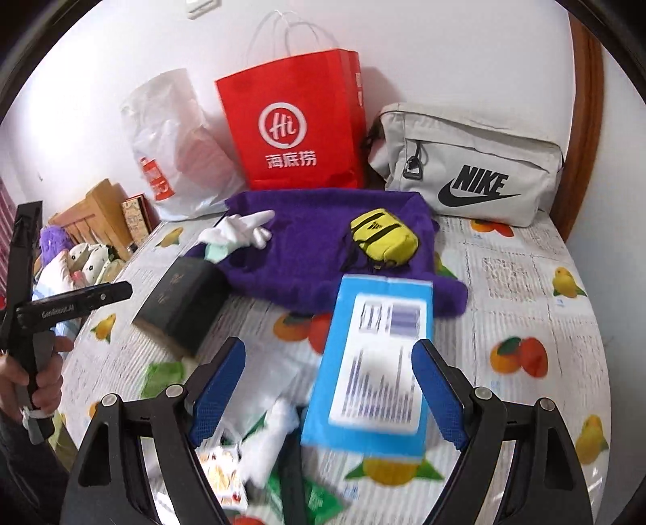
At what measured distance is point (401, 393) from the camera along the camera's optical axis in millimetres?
158

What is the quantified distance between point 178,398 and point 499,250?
0.402m

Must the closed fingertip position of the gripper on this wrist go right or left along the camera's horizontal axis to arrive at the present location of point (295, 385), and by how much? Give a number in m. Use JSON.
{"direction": "left", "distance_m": 0.033}

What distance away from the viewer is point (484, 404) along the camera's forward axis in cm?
6.2

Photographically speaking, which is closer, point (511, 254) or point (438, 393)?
point (438, 393)

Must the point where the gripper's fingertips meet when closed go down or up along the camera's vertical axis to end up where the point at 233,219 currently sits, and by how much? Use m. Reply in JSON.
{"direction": "up", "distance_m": 0.120}

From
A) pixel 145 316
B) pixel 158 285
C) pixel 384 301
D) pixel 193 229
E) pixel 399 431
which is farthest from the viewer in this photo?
pixel 193 229

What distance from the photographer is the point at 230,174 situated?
450mm

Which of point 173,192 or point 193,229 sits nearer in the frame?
point 173,192

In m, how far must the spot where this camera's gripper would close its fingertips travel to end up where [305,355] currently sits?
0.133

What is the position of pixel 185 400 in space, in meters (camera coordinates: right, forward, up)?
(-0.047, 0.065, -0.042)

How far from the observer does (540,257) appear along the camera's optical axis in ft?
0.943

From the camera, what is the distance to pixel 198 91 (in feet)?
1.341

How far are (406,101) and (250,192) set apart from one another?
0.351 m

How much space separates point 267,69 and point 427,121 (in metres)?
0.260

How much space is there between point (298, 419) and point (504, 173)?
425mm

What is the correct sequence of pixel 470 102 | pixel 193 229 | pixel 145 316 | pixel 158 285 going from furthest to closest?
pixel 193 229 → pixel 470 102 → pixel 158 285 → pixel 145 316

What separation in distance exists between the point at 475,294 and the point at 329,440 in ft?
0.776

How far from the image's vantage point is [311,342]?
26.1cm

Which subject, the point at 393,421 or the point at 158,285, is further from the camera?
the point at 158,285

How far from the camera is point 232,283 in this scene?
298 mm

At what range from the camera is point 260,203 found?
0.444 metres

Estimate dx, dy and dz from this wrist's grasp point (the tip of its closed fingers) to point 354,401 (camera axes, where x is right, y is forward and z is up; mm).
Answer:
(17, 30, -53)

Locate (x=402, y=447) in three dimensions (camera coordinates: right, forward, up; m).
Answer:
(0.050, 0.133, -0.116)

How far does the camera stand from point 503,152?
0.920 feet

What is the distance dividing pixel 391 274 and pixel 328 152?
227 mm

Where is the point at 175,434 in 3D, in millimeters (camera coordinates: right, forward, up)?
(-43, 49, -45)
